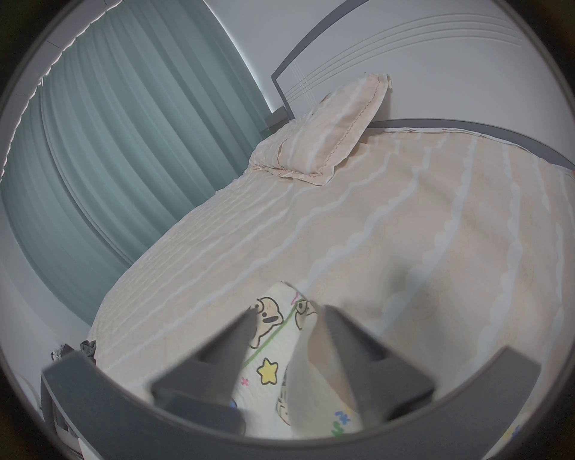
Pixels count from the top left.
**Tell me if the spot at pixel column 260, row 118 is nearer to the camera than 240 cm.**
Yes.

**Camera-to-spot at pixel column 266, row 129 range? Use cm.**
107.8

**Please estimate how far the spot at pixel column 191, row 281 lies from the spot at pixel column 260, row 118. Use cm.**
132.2

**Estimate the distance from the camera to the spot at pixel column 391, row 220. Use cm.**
15.7

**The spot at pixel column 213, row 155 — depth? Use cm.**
103.0

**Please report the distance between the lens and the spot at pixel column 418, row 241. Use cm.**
12.3

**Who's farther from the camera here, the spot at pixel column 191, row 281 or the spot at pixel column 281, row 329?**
spot at pixel column 191, row 281

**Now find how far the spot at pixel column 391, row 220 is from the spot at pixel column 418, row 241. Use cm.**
4.1

